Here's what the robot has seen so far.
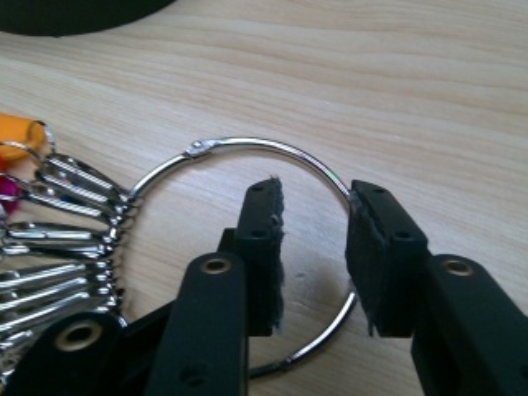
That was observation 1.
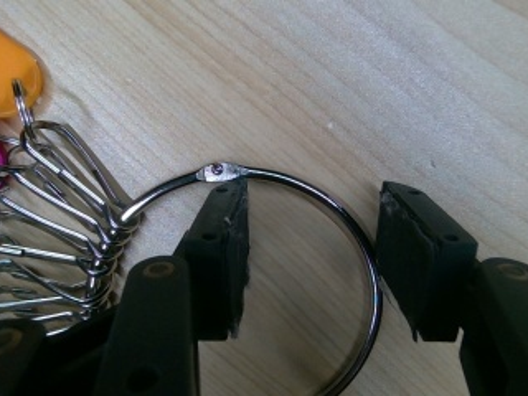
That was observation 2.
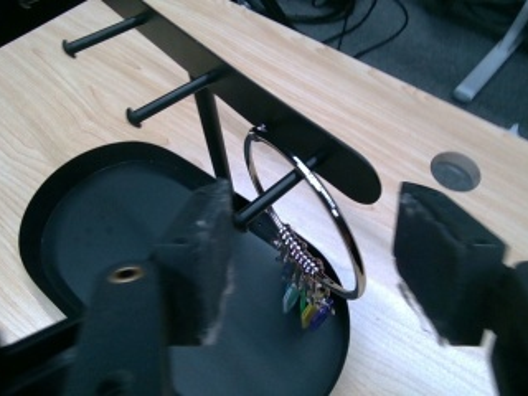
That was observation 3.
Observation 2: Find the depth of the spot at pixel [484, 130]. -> 0.105 m.
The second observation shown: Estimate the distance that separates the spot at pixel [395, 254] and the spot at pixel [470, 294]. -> 0.020 m.
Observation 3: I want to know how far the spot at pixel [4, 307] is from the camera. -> 0.307 m.
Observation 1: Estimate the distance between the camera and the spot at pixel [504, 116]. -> 0.151 m.
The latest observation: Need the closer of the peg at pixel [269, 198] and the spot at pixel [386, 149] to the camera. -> The peg at pixel [269, 198].
